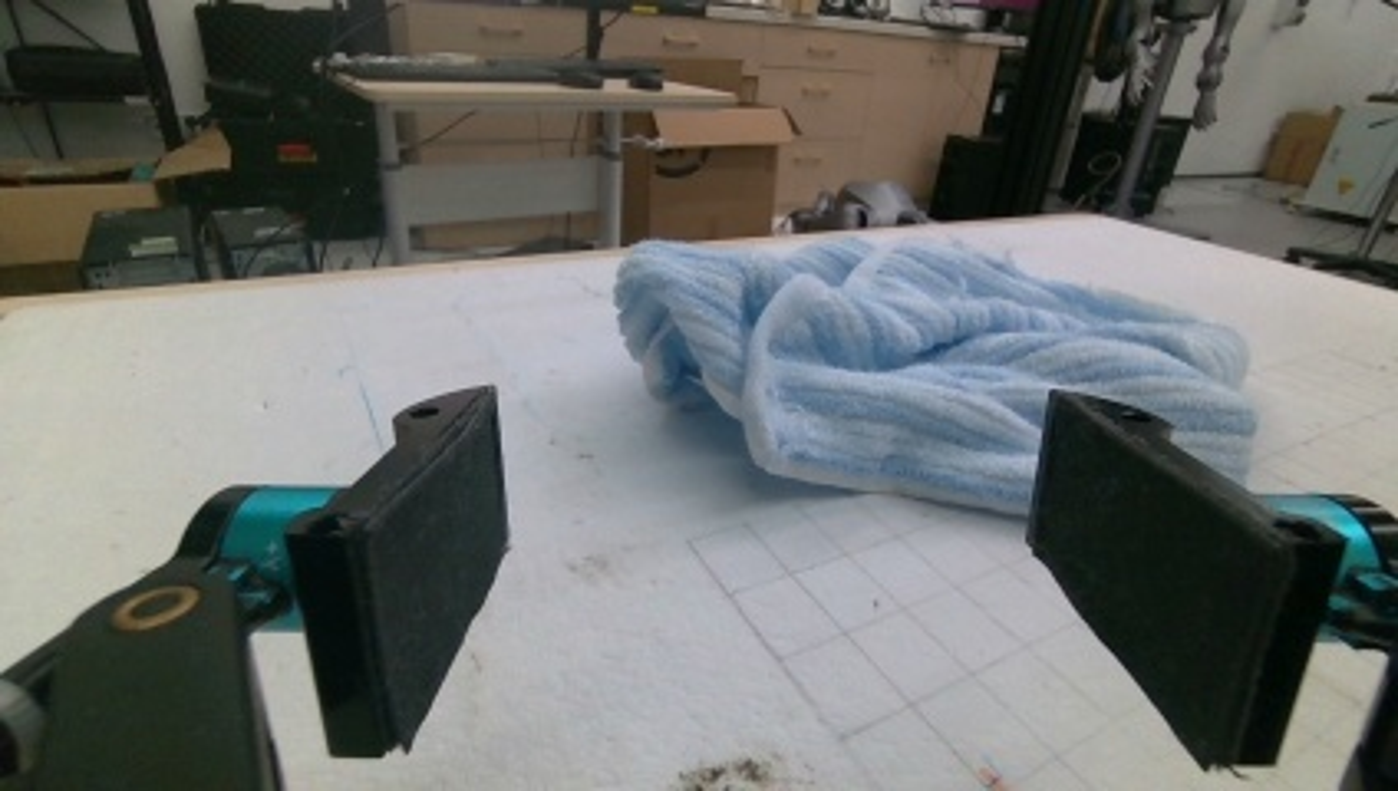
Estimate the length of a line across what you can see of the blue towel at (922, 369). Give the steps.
Real span ≈ 20.9 cm
Edge pixels: (620, 323), (1255, 421)
Span in the image = sqrt((1255 - 620)^2 + (421 - 323)^2) = 643 px
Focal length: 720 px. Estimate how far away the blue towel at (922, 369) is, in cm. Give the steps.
Distance = focal length * real span / span in the image = 720 * 20.9 / 643 = 23.4 cm
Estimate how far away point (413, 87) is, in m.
1.329
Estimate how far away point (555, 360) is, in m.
0.309
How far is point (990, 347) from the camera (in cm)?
26.5
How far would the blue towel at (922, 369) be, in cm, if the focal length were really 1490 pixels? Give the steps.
Distance = focal length * real span / span in the image = 1490 * 20.9 / 643 = 48.4 cm
